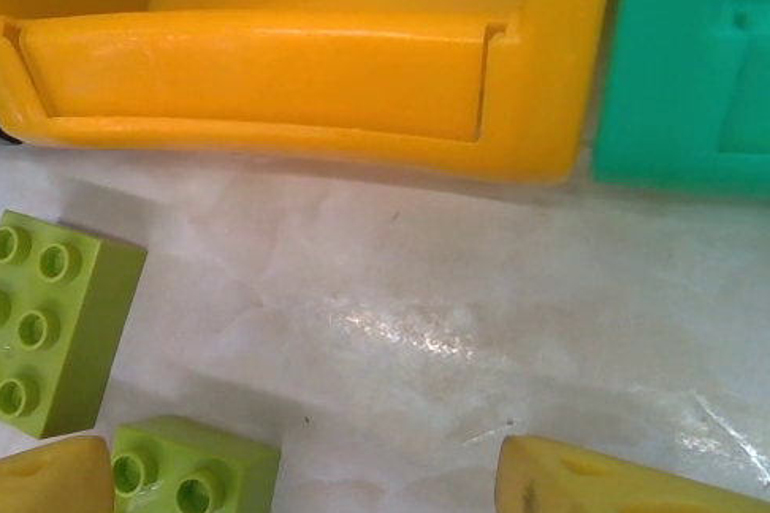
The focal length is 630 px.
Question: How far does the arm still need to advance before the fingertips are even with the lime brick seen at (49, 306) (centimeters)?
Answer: approx. 5.5 cm

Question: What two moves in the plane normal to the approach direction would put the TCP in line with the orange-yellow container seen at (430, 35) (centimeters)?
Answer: right 2.0 cm / up 5.8 cm

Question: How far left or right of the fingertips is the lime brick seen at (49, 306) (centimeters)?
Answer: left 5.9 cm

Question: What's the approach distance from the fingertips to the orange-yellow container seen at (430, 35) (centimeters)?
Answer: approx. 3.2 cm

